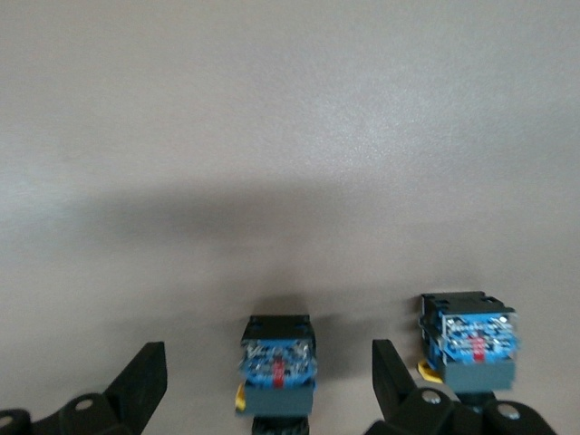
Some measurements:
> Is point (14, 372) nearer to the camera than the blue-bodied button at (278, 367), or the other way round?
I'd say the blue-bodied button at (278, 367).
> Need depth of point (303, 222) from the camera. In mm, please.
Maybe 177 millimetres.
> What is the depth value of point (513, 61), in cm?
About 16.3 centimetres from the camera.
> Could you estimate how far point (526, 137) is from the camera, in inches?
Somewhere near 6.6 inches.
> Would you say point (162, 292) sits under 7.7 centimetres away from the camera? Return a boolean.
False
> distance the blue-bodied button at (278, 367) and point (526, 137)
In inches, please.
Close to 6.3 inches.
